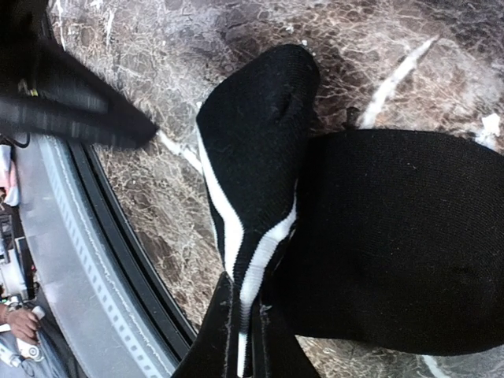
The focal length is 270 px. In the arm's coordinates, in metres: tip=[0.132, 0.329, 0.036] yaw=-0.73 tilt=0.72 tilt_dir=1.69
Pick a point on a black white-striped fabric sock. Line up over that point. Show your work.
Black white-striped fabric sock: pixel (254, 120)
Spot straight below the gripper: (276, 264)
Error right in the picture: about 0.004 m
Error up in the picture: about 0.049 m
Picture right, in the arm's axes = (cos(yaw), sin(yaw)) = (cos(-0.73), sin(-0.73)) = (0.745, -0.667)
Picture up, in the arm's axes = (-sin(yaw), cos(yaw)) = (0.667, 0.745)
Move = error right * picture right + error up * picture up = 0.004 * (0.745, -0.667) + 0.049 * (0.667, 0.745) = (0.036, 0.034) m
Goal = tip + move = (0.132, 0.329) + (0.036, 0.034) = (0.168, 0.363) m
Distance to move = sqrt(0.036^2 + 0.034^2) = 0.050 m
Lined up before moving (within 0.02 m)? 0.050 >= 0.02, so no
